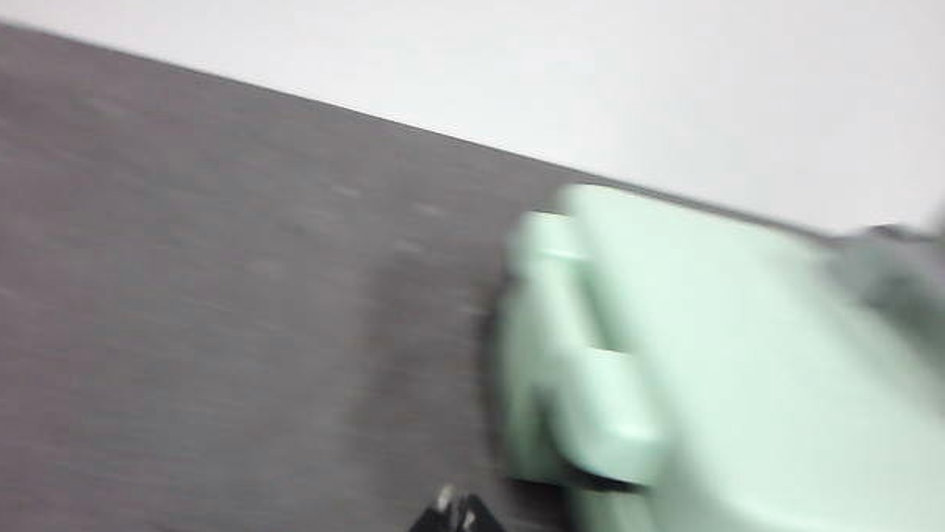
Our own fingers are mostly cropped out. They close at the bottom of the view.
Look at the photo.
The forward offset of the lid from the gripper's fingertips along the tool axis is 8 cm.
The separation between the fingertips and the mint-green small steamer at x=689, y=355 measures 17 cm.
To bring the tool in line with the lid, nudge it right.
